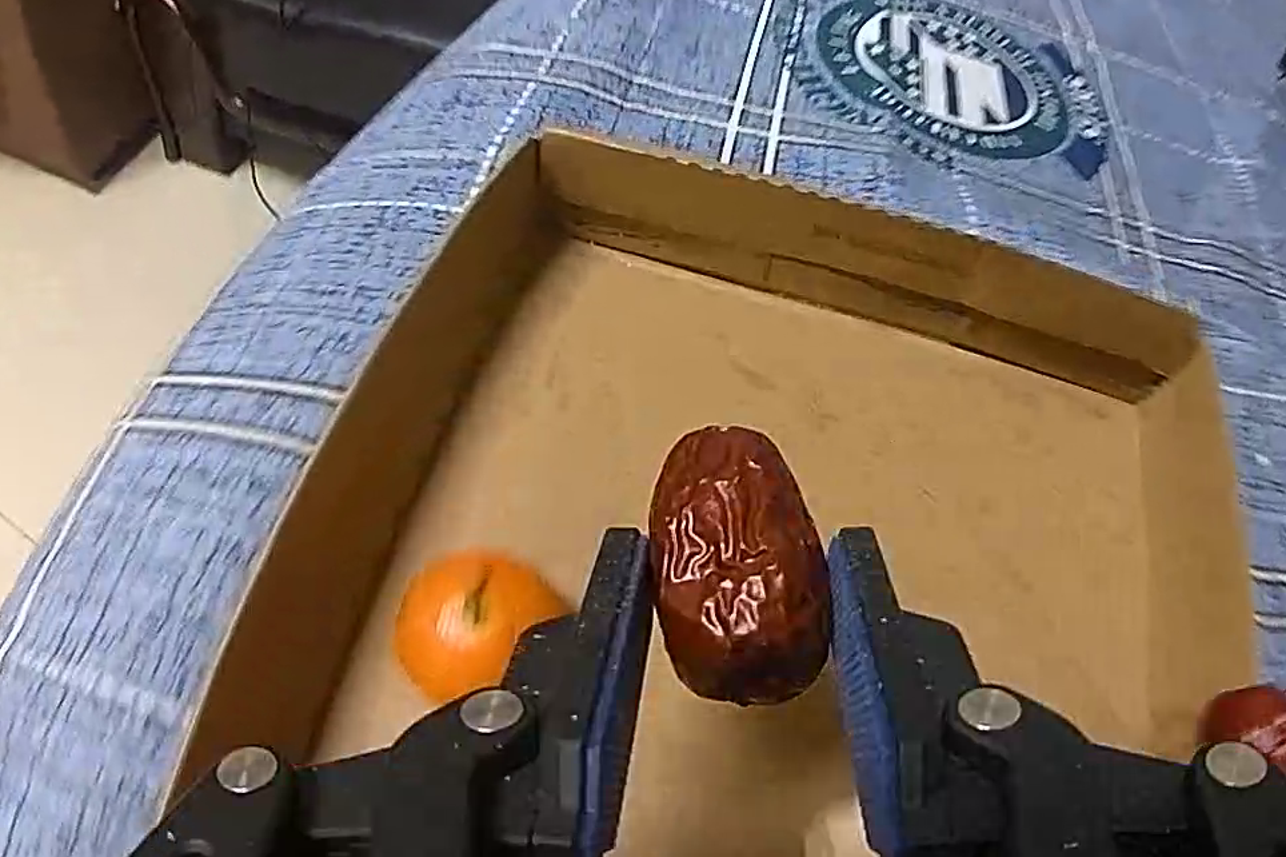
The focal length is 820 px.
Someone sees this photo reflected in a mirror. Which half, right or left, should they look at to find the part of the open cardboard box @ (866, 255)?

Left.

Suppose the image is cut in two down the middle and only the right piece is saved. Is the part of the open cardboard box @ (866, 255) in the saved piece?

Yes.

